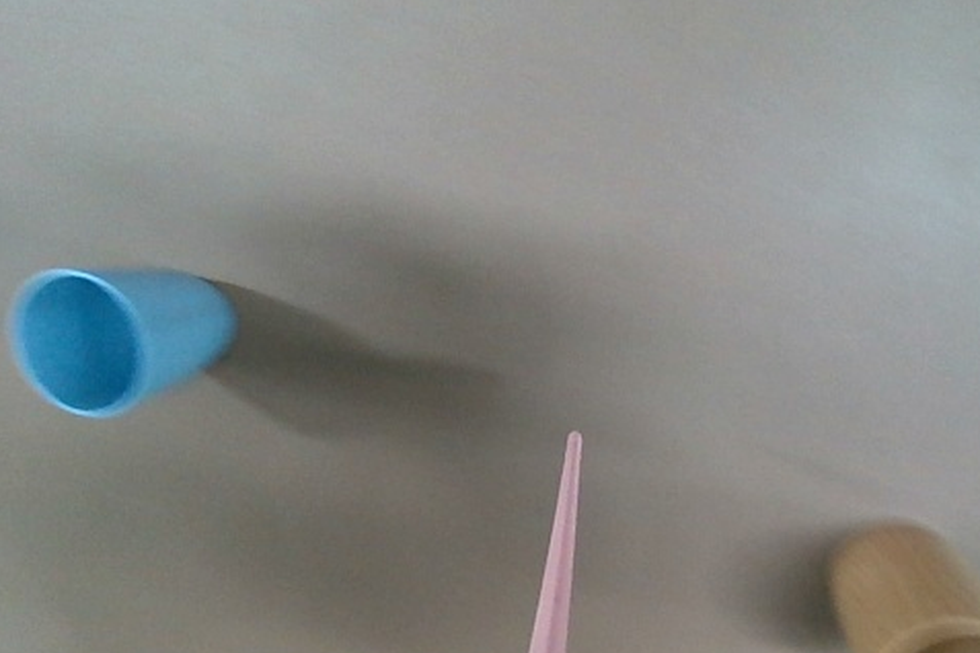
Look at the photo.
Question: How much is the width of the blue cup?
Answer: 0.075 m

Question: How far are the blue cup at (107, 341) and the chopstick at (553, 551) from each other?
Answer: 0.399 m

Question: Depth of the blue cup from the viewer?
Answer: 0.478 m

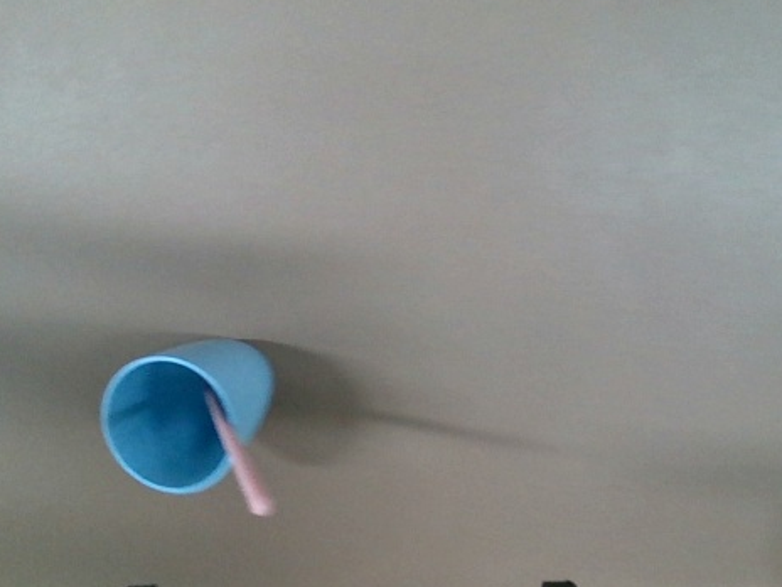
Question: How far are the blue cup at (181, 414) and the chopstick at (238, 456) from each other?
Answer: 0.113 m

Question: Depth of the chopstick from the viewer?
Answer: 0.340 m

